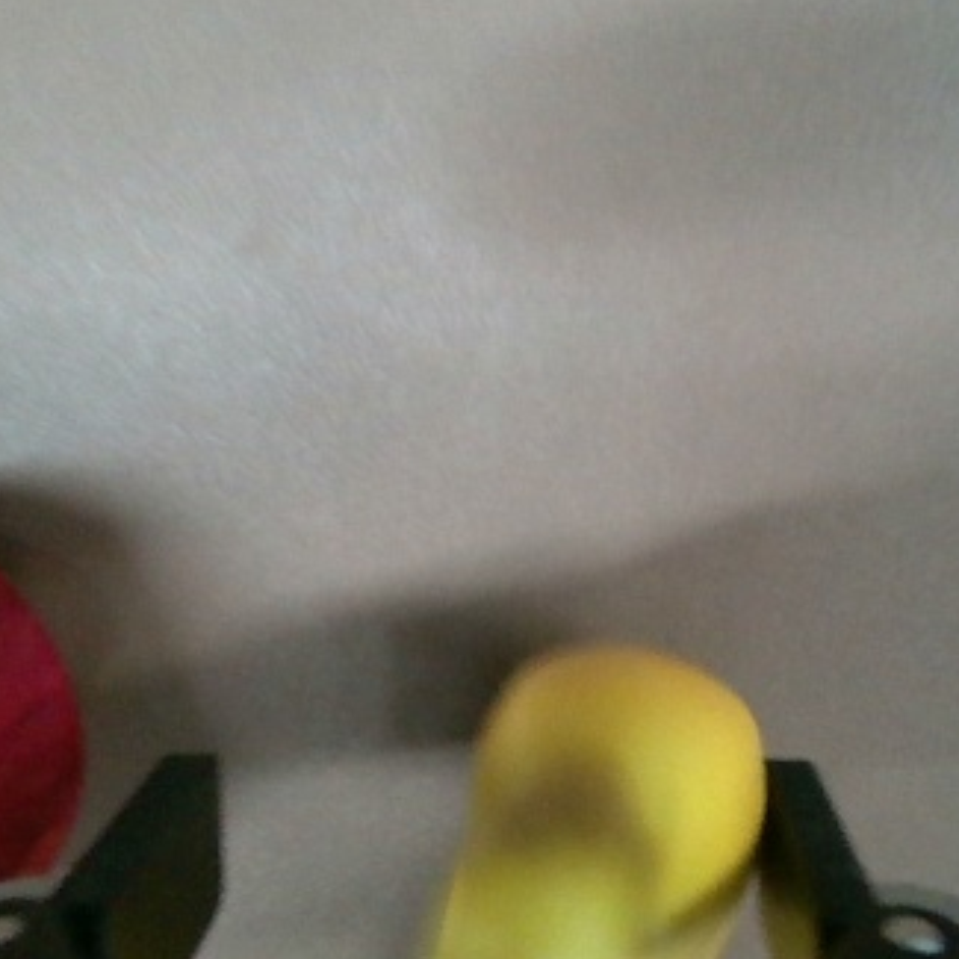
Q: Looking at this photo, what's the depth of the banana at [579, 869]?
A: 128 millimeters
Q: Does the banana at [579, 869] lie on the left-hand or right-hand side of the gripper?
A: right
